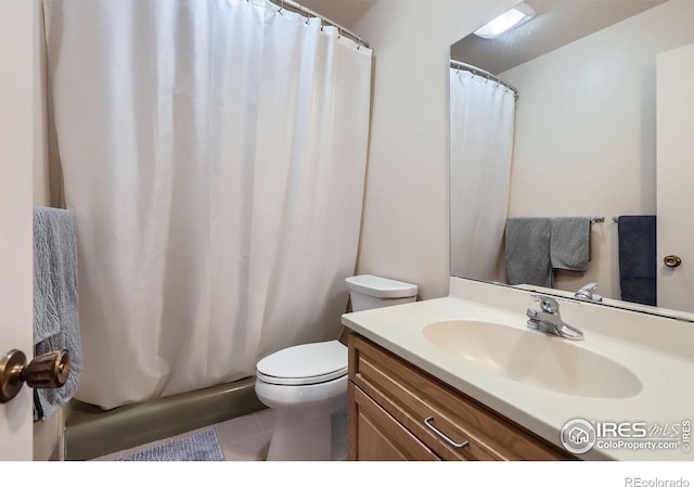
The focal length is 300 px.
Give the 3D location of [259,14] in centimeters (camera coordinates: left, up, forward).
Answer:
(42, 111, 145)

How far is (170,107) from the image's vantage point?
1.28 m

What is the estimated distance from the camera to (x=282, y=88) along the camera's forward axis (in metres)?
1.53

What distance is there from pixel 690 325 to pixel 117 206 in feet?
6.05

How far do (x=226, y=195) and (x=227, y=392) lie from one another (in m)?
1.04

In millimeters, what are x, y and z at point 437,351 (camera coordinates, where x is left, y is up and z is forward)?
(-216, -259, 714)

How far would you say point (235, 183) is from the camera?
1452 mm

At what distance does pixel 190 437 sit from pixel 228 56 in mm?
1834

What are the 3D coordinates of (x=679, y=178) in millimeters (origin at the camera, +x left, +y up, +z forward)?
(-842, 165, 756)

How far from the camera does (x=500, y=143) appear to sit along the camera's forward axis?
3.84 feet

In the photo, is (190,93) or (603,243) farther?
(190,93)

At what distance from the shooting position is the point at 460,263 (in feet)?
4.19

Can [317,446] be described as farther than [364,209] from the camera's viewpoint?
No

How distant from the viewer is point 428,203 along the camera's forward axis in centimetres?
143

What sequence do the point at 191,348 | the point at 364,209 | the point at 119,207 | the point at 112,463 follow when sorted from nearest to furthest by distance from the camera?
the point at 112,463 < the point at 119,207 < the point at 191,348 < the point at 364,209

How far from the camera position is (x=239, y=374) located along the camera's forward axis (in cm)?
165

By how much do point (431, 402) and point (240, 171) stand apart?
1.27 m

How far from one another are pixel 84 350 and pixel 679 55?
220 cm

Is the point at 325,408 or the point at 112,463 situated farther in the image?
the point at 325,408

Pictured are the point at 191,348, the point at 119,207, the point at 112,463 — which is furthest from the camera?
the point at 191,348

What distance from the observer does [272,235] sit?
1.56m

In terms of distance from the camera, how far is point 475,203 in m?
1.27

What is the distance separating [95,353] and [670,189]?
2.05 m
